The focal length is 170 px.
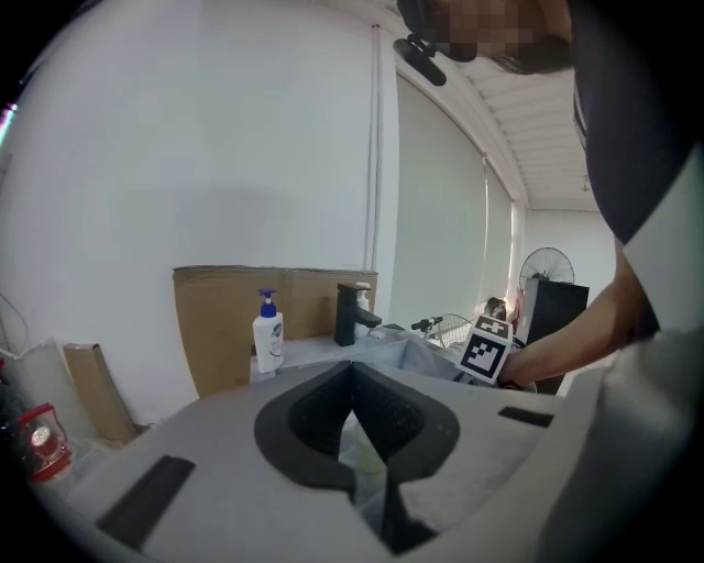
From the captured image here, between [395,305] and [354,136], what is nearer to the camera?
[354,136]

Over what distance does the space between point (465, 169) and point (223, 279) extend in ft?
6.798

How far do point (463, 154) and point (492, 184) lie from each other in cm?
97.2

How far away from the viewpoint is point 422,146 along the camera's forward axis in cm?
94.6

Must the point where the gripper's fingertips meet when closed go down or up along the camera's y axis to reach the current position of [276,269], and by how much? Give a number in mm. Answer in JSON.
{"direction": "up", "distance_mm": 86}

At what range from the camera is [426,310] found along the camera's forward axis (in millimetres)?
1189

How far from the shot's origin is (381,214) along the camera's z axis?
57.5cm

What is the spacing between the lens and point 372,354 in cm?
44.4

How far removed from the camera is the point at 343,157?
19.66 inches

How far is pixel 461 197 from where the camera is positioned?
126.2 centimetres

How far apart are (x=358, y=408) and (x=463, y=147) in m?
2.209

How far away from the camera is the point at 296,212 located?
1.490 feet

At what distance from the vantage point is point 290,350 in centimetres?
39.9

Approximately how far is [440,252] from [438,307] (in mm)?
450

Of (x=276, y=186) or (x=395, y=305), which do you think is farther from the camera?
(x=395, y=305)

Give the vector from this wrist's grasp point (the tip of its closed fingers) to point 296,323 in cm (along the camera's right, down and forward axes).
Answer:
(-17.0, 7.1, 35.8)

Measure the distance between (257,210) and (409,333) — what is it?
24.32 inches

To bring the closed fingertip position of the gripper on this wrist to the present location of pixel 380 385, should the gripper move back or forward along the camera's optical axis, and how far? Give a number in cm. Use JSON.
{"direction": "back", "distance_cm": 3.3}

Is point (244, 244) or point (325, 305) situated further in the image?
point (325, 305)

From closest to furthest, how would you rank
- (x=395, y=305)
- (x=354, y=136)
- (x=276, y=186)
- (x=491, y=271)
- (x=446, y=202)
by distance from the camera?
1. (x=276, y=186)
2. (x=354, y=136)
3. (x=395, y=305)
4. (x=446, y=202)
5. (x=491, y=271)

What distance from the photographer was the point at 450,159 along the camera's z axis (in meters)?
1.129

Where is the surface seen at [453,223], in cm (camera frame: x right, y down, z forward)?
(86.1, -49.1, 122.6)

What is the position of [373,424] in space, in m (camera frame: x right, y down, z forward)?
(0.013, 0.084, 0.079)

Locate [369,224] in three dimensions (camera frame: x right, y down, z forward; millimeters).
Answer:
(64, -206, 578)

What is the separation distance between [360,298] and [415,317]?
2.647 ft

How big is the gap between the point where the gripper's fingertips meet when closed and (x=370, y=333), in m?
0.449

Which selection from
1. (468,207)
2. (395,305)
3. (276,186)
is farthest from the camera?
(468,207)
